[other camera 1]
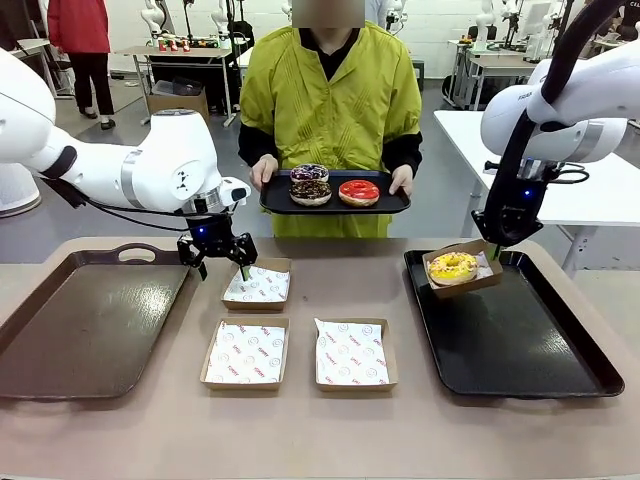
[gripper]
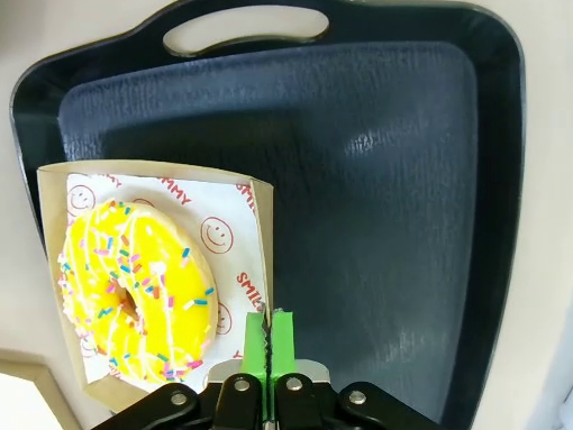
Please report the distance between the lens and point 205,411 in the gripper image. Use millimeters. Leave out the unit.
96
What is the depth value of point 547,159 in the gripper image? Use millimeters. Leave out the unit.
223
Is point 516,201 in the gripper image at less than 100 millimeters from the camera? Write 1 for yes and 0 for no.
0
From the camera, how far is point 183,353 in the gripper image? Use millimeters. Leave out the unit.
166
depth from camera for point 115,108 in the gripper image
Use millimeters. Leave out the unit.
218
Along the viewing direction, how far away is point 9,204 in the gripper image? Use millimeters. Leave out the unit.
249
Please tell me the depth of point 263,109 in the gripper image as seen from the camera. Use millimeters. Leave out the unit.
217
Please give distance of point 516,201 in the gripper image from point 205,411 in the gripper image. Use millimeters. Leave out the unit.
194
